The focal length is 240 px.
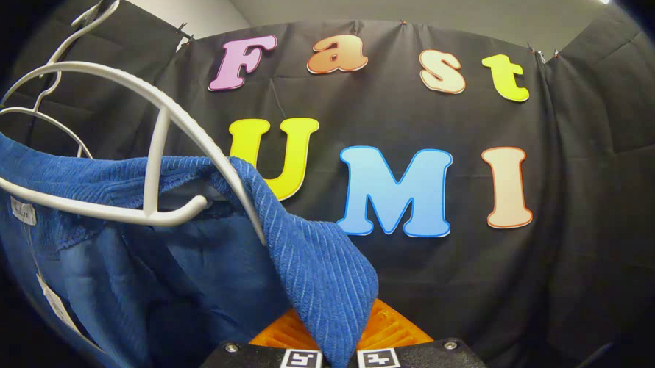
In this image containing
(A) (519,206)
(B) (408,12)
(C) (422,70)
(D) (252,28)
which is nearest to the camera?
(A) (519,206)

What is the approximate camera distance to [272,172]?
702 millimetres

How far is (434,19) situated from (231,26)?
221.9 cm

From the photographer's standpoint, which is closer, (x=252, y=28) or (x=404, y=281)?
(x=404, y=281)

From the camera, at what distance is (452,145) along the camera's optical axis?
629 mm

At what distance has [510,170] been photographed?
570 mm

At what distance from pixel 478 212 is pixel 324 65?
0.759m

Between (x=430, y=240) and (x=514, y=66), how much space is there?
2.875 ft

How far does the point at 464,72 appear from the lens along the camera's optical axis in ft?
2.186

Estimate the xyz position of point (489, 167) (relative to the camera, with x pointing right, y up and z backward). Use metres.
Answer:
(0.489, 0.056, -0.592)

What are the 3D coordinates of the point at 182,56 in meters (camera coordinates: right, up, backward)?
(-0.774, 0.744, -0.881)

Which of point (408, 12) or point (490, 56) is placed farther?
point (408, 12)

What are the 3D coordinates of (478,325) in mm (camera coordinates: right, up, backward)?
(458, -506, -486)

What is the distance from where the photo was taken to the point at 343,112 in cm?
70.6

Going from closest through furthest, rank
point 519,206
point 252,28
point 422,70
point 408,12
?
point 519,206, point 422,70, point 252,28, point 408,12

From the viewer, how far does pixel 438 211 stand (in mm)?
604

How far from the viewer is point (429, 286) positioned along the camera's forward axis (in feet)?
1.833

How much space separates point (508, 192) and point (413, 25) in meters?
0.867

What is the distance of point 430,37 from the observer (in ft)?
2.373

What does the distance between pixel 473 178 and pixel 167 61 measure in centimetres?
151.0

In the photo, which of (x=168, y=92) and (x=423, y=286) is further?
(x=168, y=92)

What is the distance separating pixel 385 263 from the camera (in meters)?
0.598

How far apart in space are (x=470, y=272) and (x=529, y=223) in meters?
0.265
